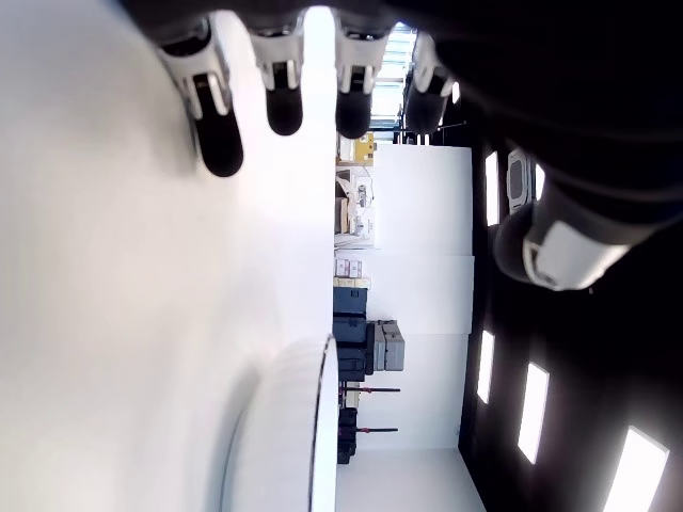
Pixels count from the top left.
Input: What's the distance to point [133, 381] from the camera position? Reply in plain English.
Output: Estimated at 91 mm.
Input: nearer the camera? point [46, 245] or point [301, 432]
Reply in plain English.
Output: Point [46, 245] is closer to the camera.
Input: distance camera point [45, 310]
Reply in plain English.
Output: Approximately 61 mm.
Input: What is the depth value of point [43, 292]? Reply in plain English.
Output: Looks like 61 mm.
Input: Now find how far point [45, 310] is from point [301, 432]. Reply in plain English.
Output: About 91 mm, straight-line.
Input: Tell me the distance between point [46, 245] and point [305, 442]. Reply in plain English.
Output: About 96 mm, straight-line.
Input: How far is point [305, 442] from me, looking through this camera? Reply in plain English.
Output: Depth: 127 mm.
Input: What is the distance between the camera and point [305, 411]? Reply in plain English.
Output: Somewhere near 136 mm.
